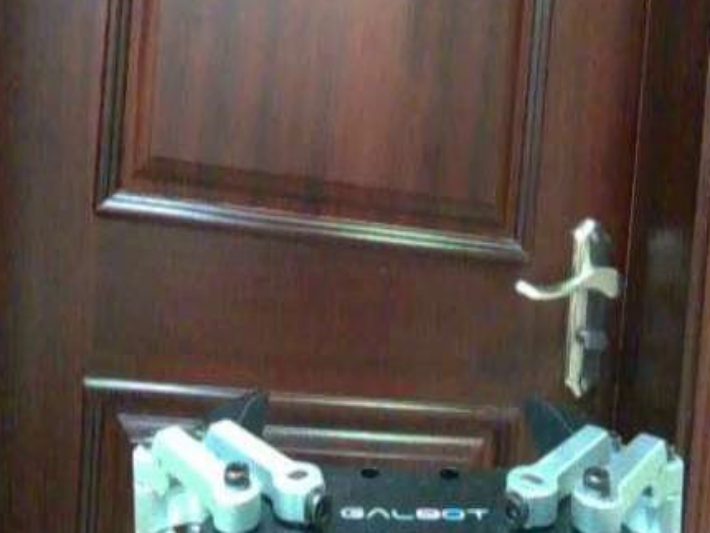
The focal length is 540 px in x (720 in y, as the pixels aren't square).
From where the picture was taken, the surface at column 662, row 27 is about 53.9 centimetres away.
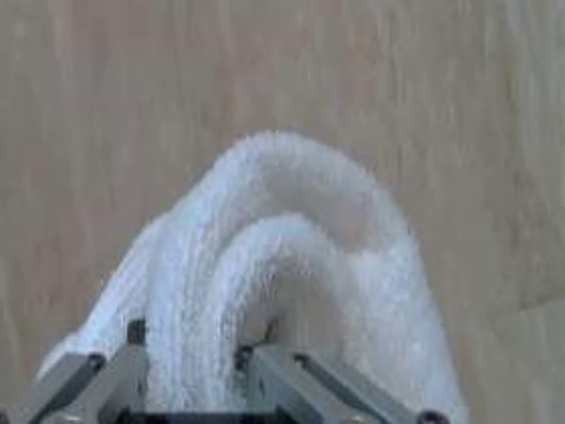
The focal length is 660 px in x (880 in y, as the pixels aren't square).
From where the picture was taken, the surface at column 491, row 37 is about 35.3 centimetres away.
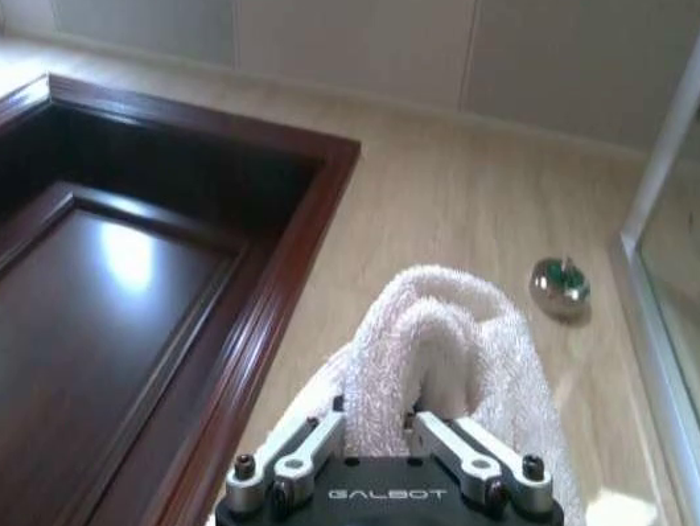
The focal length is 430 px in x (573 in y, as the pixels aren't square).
From where the picture was taken, the surface at column 251, row 112 is about 107.3 centimetres away.
